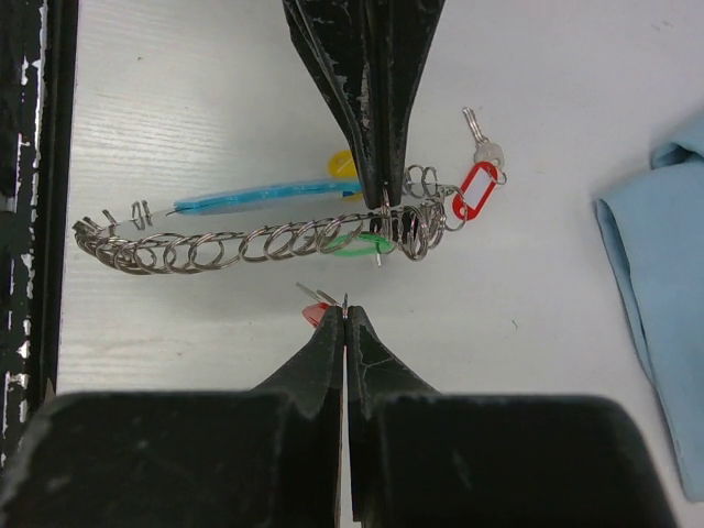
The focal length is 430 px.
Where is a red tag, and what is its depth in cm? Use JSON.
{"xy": [480, 182], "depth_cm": 31.9}
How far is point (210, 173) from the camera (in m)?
0.264
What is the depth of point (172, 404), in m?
0.034
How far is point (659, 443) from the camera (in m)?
0.368
